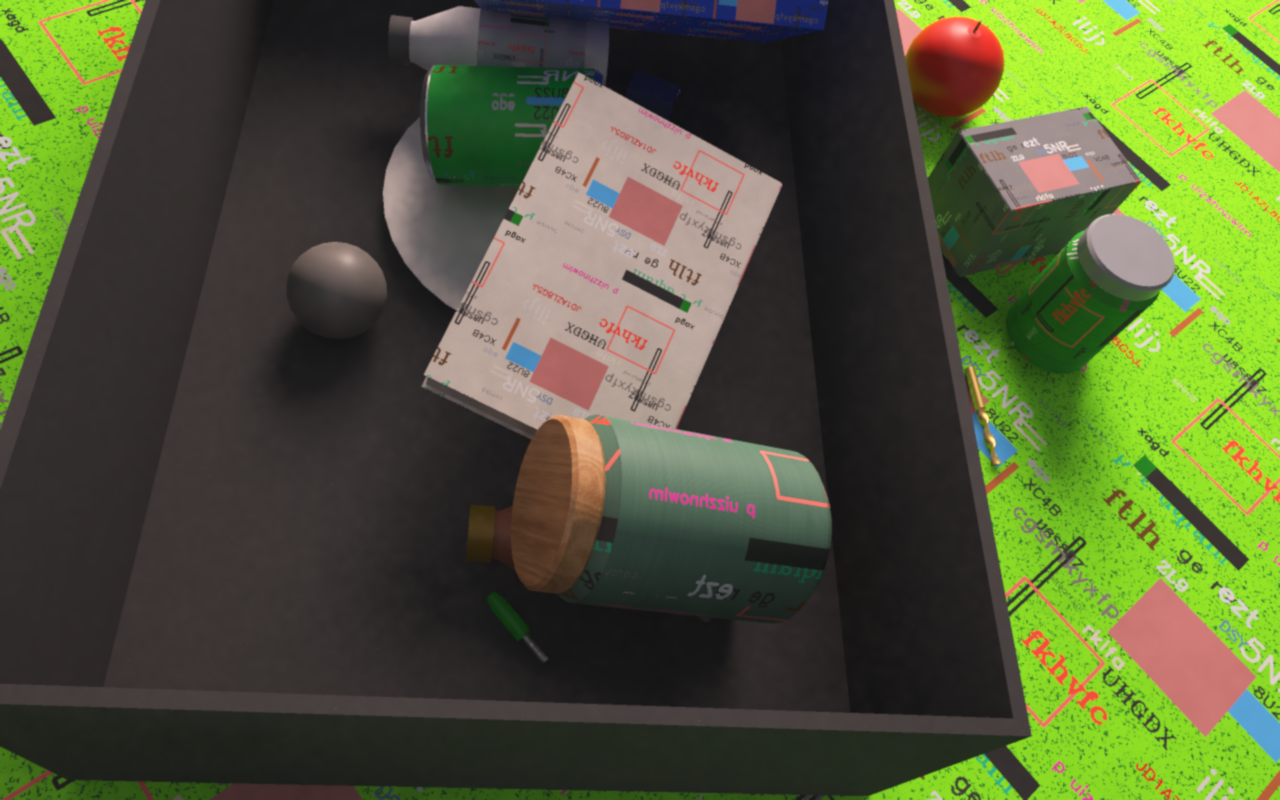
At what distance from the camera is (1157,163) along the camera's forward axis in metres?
0.832

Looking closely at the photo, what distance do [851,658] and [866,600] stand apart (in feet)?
0.125

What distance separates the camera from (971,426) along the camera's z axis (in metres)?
0.461

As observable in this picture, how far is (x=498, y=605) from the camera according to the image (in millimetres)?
542

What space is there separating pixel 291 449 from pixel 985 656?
382 mm

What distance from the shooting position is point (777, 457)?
470 mm

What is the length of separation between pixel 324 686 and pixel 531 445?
0.571 feet

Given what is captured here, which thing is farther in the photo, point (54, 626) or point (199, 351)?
point (199, 351)

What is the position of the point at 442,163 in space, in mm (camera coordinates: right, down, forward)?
(-122, -146, 625)

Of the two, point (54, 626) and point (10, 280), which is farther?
point (10, 280)

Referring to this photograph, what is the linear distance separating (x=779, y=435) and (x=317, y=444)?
0.279 m

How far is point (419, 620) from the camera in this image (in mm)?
540

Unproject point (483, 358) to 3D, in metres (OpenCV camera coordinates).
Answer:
(-0.079, -0.021, 0.509)

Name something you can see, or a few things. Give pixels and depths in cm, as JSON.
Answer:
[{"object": "jar", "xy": [1090, 293], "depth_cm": 63.1}, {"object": "box", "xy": [1025, 188], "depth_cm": 67.8}]

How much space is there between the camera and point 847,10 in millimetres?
661

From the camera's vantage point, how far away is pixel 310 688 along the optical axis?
51.3 centimetres

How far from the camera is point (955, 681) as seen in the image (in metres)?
0.446

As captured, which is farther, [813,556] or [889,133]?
[889,133]
